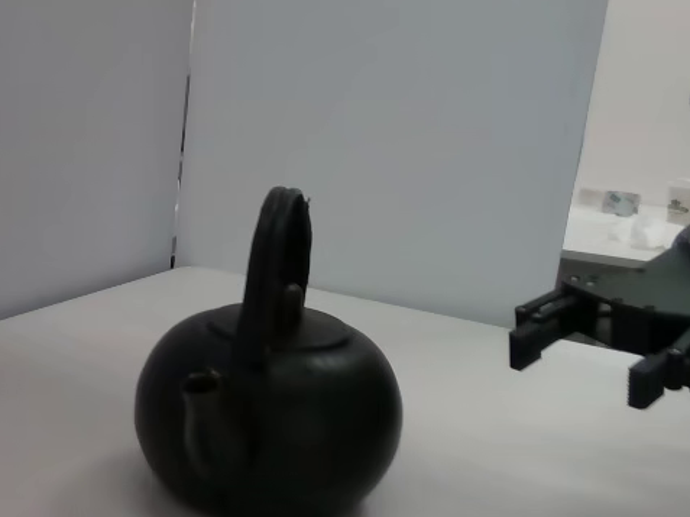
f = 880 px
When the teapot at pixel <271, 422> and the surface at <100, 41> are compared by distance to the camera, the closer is the teapot at pixel <271, 422>.
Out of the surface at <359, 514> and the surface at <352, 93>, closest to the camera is the surface at <359, 514>.
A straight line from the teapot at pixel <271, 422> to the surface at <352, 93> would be 52.6 centimetres long.
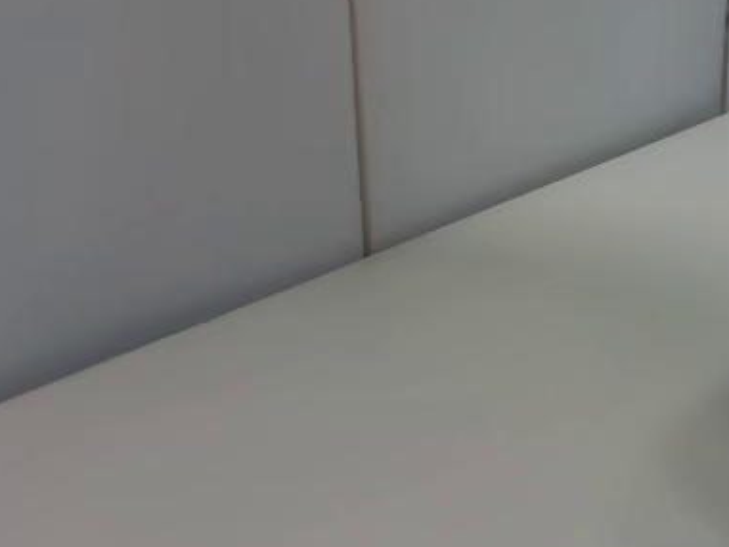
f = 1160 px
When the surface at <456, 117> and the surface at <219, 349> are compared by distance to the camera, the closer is the surface at <219, 349>.
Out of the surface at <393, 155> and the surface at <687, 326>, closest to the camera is the surface at <687, 326>.
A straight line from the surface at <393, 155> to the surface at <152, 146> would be 14.7 centimetres long.
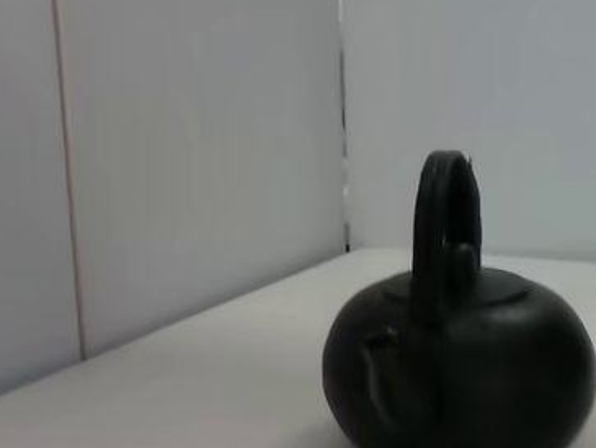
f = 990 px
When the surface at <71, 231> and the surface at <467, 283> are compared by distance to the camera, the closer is the surface at <467, 283>.
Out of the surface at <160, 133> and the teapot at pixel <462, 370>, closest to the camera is the teapot at pixel <462, 370>.
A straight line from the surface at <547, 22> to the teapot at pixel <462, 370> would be 52.0 centimetres long.
